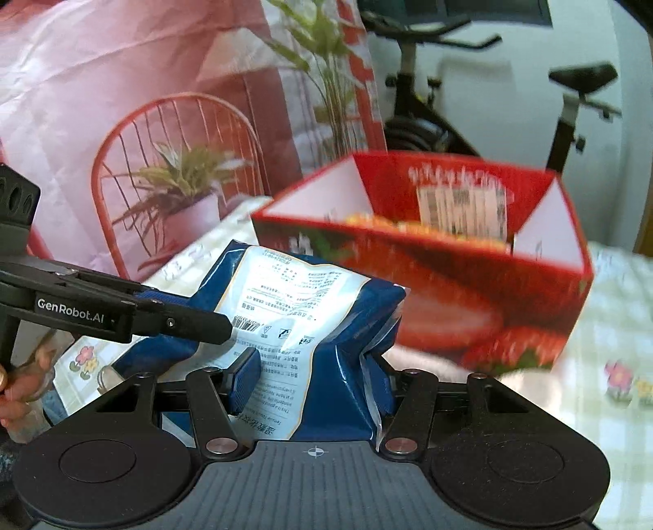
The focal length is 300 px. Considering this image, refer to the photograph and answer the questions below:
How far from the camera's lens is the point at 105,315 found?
0.12 meters

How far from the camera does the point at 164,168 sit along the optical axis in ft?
1.81

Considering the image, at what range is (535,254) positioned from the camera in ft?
0.84

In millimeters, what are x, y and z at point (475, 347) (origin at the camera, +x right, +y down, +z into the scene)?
(138, 52, 229)

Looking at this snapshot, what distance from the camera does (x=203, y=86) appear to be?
1.741 ft

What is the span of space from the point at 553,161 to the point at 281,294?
98.1 centimetres

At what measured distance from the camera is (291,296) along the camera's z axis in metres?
0.16

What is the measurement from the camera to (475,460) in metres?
0.05

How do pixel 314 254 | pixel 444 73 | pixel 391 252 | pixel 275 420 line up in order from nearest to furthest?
pixel 275 420
pixel 391 252
pixel 314 254
pixel 444 73

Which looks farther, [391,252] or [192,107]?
[192,107]

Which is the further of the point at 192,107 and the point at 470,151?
the point at 470,151

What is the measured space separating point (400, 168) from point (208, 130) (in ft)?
1.43

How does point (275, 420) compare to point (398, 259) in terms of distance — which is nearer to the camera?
point (275, 420)

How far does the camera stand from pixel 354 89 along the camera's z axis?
0.81 meters

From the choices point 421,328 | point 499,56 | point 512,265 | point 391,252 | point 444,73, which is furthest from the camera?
point 444,73

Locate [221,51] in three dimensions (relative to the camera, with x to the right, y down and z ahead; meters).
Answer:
(-0.204, -0.529, 0.518)

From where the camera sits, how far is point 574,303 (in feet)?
0.50

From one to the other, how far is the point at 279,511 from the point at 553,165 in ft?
3.46

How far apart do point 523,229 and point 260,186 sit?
0.60 meters

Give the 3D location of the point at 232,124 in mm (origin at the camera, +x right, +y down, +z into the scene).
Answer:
(-184, -373, 618)

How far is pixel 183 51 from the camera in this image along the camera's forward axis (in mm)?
462

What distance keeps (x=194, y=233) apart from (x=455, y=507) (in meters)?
0.70

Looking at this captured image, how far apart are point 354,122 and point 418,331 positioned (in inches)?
32.57
